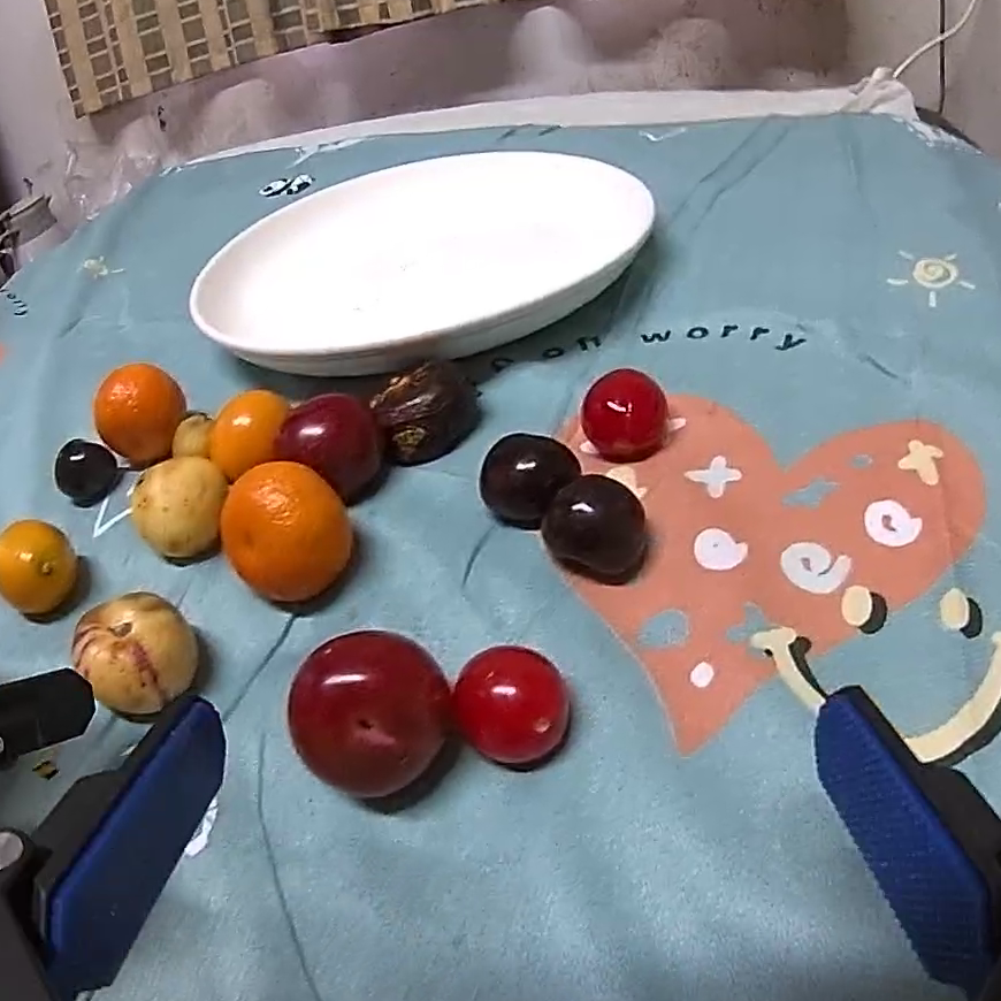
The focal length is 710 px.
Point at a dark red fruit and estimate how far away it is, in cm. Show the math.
Pixel: (511, 701)
Edge pixels: (510, 646), (510, 764)
Apparent span = 764 − 646 = 118 px
Actual span ≈ 2.9 cm
Distance from the camera = focal length × actual span / apparent span = 710 × 2.9 / 118 = 17.4 cm
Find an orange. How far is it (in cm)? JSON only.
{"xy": [288, 540], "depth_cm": 20.3}
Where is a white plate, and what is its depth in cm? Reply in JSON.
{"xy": [460, 254], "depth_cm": 39.0}
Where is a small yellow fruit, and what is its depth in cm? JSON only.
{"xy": [178, 498], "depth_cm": 23.0}
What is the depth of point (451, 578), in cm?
21.8
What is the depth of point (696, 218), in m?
0.39
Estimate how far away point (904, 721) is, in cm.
15.1
